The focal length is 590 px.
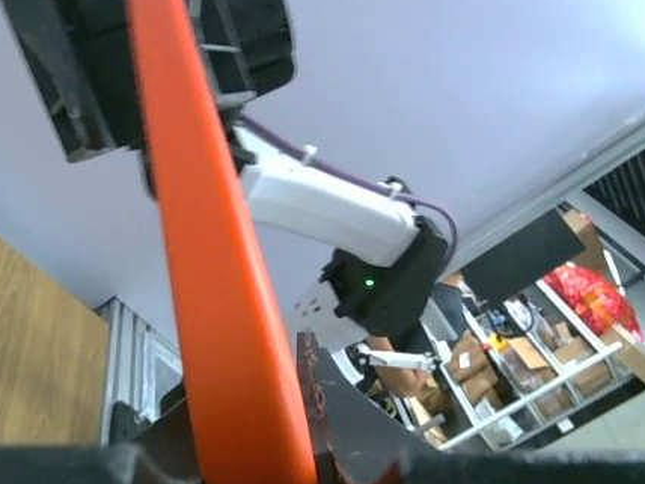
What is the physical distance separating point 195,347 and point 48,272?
867mm

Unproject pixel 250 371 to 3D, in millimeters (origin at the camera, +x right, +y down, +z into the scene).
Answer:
(-8, 15, 68)

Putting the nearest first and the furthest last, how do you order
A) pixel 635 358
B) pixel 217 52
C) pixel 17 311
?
1. pixel 217 52
2. pixel 17 311
3. pixel 635 358

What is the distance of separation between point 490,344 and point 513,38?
10.916ft

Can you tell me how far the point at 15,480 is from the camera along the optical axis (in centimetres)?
3.1

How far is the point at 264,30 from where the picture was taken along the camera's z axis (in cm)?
34.5

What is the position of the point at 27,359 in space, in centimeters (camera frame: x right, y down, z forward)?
(-33.4, 13.3, 63.9)

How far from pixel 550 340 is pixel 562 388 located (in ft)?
1.066

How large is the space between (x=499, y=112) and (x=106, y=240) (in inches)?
23.98

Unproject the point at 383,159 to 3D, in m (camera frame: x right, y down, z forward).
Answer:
(0.089, -0.122, 0.890)

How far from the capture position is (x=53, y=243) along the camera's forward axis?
0.824m

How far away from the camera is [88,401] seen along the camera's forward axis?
0.689 m

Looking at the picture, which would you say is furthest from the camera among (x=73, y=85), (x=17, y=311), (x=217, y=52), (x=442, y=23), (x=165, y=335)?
(x=165, y=335)

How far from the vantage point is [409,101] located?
85.1cm

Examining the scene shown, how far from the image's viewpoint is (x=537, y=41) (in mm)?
850

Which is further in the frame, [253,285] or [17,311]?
[17,311]

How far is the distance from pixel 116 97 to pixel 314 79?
57.1cm

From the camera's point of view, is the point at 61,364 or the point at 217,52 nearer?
the point at 217,52

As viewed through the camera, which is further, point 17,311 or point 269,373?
point 17,311

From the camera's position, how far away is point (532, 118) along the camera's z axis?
91.7 centimetres

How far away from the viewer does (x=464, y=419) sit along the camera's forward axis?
3.968m

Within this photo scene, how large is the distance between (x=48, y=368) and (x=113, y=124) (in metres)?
0.505

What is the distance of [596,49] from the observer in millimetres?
882
